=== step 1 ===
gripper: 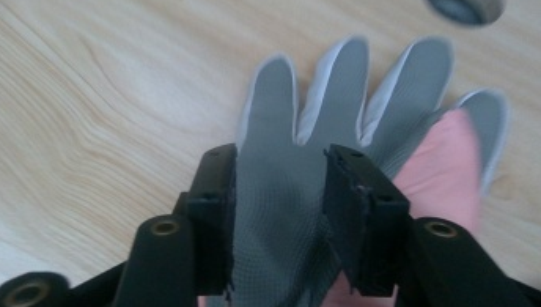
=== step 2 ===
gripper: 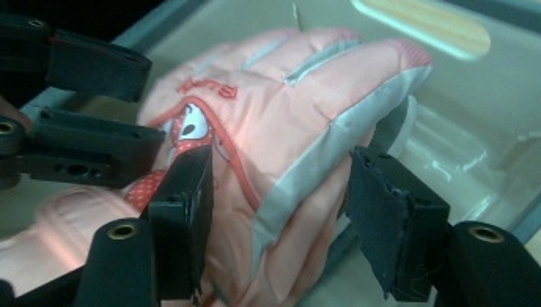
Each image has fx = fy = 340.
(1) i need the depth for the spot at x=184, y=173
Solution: 3.1 inches
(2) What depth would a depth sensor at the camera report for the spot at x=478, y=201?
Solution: 7.5 inches
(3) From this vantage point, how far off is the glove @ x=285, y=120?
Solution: 4.1 inches
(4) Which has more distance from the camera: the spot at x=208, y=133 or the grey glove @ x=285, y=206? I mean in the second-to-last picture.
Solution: The spot at x=208, y=133
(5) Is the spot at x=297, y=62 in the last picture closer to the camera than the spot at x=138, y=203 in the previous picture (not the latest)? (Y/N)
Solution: Y
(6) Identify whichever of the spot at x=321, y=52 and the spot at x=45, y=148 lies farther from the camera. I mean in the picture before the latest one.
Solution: The spot at x=321, y=52
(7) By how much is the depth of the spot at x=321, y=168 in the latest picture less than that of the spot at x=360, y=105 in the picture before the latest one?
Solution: 2.0 inches
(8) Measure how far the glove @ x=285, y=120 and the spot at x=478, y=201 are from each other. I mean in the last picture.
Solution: 5.7 inches
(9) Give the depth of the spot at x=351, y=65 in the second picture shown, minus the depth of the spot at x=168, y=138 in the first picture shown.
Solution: -1.8 inches
